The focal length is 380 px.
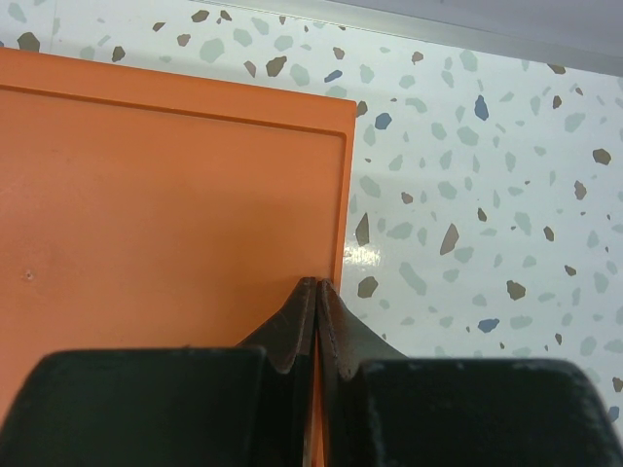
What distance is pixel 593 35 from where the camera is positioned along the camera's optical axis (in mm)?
346

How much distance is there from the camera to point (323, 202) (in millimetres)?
152

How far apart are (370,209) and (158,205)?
19.4 centimetres

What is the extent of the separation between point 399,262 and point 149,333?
0.21m

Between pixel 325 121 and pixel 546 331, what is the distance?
29.2 cm

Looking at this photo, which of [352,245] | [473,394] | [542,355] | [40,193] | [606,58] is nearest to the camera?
[473,394]

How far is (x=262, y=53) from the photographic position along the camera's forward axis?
29.9cm

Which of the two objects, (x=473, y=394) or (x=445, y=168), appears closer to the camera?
(x=473, y=394)

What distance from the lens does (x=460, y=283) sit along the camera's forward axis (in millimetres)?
318

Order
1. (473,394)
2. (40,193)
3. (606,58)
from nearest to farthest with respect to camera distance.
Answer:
(473,394) < (40,193) < (606,58)

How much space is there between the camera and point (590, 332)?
336 mm

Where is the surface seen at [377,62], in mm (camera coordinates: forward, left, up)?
(313, -48, 145)

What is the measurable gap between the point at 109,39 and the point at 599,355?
0.48 meters

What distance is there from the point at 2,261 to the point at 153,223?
0.05 m

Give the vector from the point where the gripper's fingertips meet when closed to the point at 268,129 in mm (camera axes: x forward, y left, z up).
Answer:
(1, 19, 61)

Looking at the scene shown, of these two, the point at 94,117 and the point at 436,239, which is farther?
the point at 436,239

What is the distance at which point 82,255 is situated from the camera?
0.14m

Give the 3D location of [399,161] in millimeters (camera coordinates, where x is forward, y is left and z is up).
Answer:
(313, -66, 64)

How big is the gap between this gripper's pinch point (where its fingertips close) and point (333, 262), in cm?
1.2

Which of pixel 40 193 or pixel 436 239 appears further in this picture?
pixel 436 239

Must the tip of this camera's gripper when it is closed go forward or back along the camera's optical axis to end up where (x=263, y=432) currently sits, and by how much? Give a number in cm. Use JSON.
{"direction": "back", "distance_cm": 10.9}

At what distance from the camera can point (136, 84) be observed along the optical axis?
0.14 m

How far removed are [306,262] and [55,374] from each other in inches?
4.71

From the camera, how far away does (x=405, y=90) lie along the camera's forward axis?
1.037 ft

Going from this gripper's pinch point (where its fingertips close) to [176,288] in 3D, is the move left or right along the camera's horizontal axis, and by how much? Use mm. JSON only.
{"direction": "left", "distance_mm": 52}

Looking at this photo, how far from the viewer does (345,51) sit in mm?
309

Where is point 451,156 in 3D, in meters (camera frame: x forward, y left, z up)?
(0.320, -0.111, 0.070)
